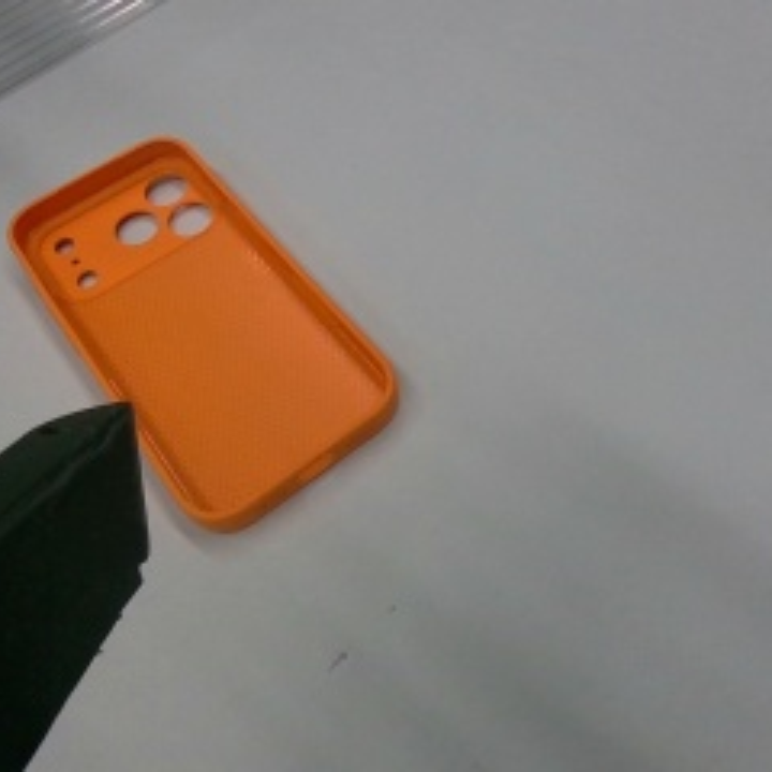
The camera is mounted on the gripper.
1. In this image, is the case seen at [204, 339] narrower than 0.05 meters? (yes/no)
no
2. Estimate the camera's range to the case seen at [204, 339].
23.6 centimeters
